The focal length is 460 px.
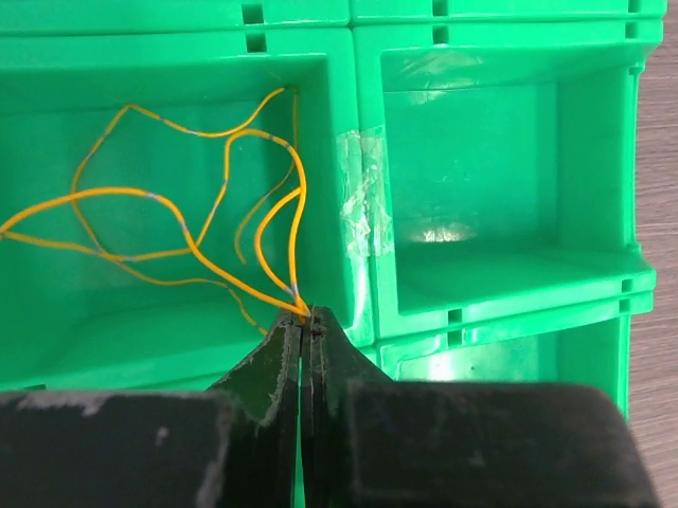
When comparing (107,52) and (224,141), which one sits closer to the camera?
(107,52)

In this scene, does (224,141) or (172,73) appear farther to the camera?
(224,141)

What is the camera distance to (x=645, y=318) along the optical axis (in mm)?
331

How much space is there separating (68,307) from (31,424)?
220 millimetres

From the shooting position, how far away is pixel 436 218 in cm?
27.1

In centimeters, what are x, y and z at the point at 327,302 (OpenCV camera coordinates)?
(-0.5, 2.1, 19.9)

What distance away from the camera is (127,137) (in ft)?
0.707

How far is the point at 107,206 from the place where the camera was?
21.8cm

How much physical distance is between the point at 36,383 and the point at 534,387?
0.170 meters

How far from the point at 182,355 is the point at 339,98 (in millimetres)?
110

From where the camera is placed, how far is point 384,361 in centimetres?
18.6

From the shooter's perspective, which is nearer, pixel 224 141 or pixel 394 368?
pixel 394 368

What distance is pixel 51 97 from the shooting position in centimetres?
17.7

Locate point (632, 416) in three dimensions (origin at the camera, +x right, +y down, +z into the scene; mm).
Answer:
(214, 119, 342)

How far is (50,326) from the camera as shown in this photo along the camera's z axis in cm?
20.9

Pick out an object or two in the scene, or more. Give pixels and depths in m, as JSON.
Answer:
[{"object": "bright green bin", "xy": [492, 137], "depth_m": 0.273}]

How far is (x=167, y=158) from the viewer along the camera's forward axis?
222 mm

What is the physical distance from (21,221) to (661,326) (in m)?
0.407
